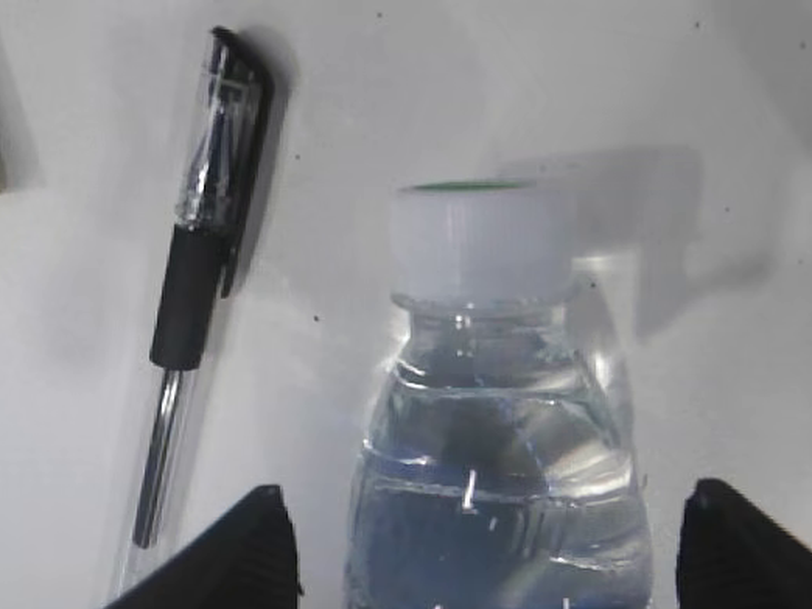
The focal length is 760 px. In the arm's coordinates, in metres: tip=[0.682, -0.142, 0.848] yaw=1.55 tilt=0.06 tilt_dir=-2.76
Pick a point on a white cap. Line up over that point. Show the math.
White cap: at (475, 242)
Where the gripper would land: (483, 384)
Offset right in the image ≈ -0.003 m
Offset up in the image ≈ 0.029 m
Image right, in the arm's axes = (cos(yaw), sin(yaw)) = (cos(1.55), sin(1.55)) = (0.021, 1.000)
Image up, in the arm's axes = (-sin(yaw), cos(yaw)) = (-1.000, 0.021)
Move = offset right × image right + offset up × image up = -0.003 × (0.021, 1.000) + 0.029 × (-1.000, 0.021) = (-0.029, -0.002) m
New position = tip + move = (0.682, -0.142) + (-0.029, -0.002) = (0.653, -0.144) m
Length of the move = √((-0.029)² + (-0.002)²) = 0.029 m
Lined up to begin with (within 0.02 m)? 0.029 ≥ 0.02, so no
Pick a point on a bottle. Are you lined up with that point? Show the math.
Bottle: at (498, 569)
Where the gripper would land: (483, 384)
Offset right in the image ≈ 0.003 m
Offset up in the image ≈ -0.035 m
Image right, in the arm's axes = (cos(yaw), sin(yaw)) = (cos(1.55), sin(1.55)) = (0.021, 1.000)
Image up, in the arm's axes = (-sin(yaw), cos(yaw)) = (-1.000, 0.021)
Move = offset right × image right + offset up × image up = 0.003 × (0.021, 1.000) + (-0.035) × (-1.000, 0.021) = (0.035, 0.002) m
New position = tip + move = (0.682, -0.142) + (0.035, 0.002) = (0.717, -0.140) m
Length of the move = √(0.035² + 0.002²) = 0.035 m
Lined up (within 0.02 m)? 0.035 ≥ 0.02, so no
